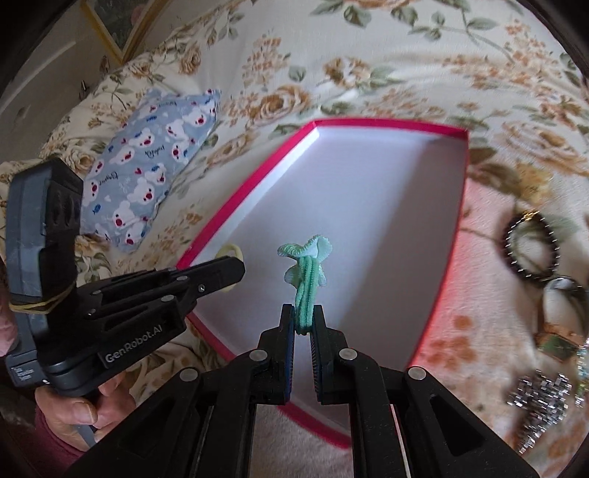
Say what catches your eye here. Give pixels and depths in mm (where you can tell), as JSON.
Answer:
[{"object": "ruffled bow", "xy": [307, 272], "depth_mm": 114}, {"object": "dark beaded bracelet", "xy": [530, 245]}, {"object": "silver linked bracelet", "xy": [541, 397]}]

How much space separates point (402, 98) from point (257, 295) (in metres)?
0.39

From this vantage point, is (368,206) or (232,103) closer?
(368,206)

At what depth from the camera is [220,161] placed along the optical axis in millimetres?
473

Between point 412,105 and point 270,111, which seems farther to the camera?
point 270,111

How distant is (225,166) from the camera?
1.398ft

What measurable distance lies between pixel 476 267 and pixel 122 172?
0.67m

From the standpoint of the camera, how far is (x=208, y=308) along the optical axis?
7.81 inches

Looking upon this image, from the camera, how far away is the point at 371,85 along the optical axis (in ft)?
1.16

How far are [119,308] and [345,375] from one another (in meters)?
0.11

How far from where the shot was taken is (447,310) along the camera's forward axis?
11.5cm

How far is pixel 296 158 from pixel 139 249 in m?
0.40

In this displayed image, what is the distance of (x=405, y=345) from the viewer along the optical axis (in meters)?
0.12

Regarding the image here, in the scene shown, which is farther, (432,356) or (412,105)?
(412,105)

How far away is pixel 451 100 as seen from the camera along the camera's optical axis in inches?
9.37

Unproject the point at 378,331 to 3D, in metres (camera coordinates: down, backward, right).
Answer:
(0.049, -0.128, 0.049)

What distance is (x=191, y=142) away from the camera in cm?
55.8

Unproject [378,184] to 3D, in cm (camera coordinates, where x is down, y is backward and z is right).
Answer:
(-6.5, -20.3, 7.7)
